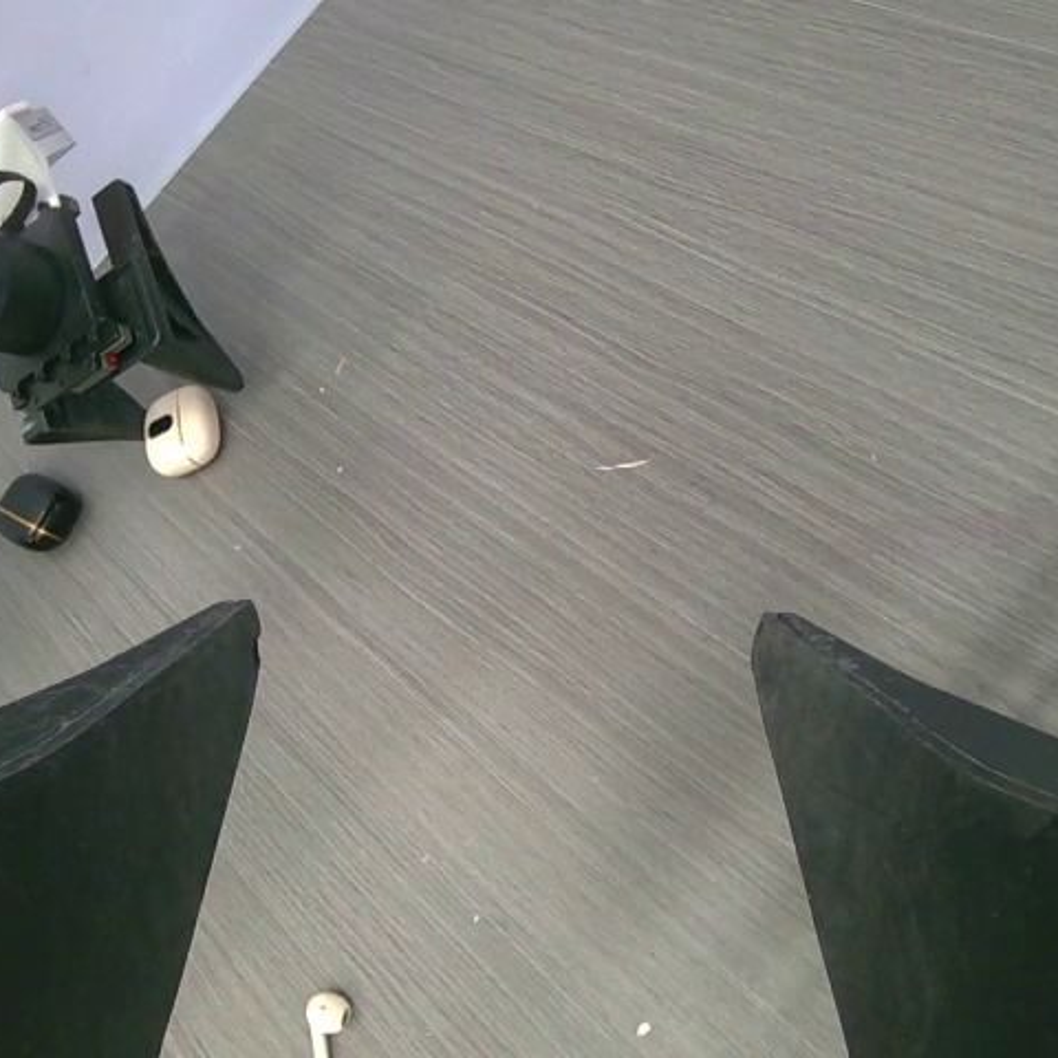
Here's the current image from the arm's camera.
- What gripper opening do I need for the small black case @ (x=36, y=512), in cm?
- 4.7 cm
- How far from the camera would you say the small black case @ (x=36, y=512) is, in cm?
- 51.4 cm
